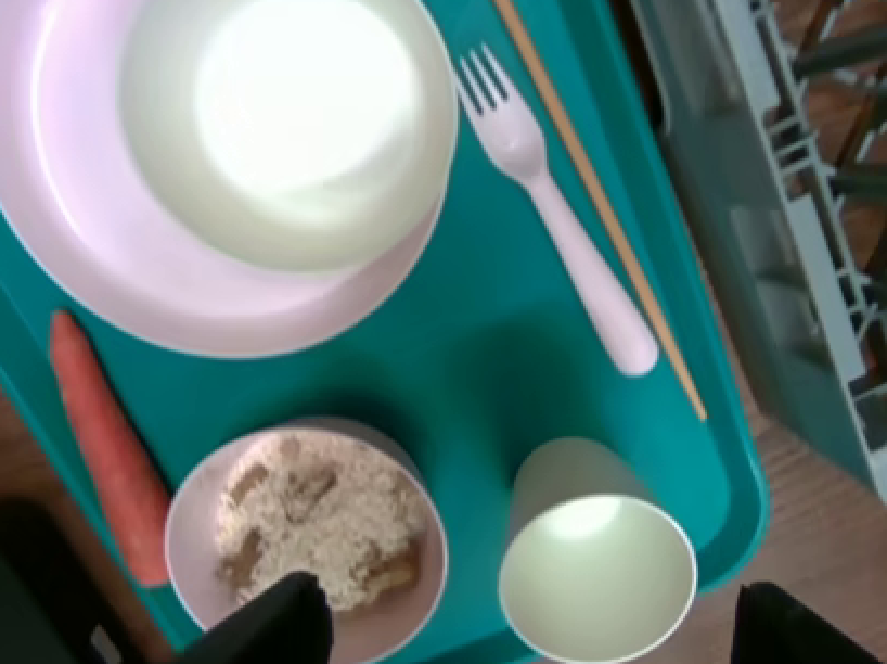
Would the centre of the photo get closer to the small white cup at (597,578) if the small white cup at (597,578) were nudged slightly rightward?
no
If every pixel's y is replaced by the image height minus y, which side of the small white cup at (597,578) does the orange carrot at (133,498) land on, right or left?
left
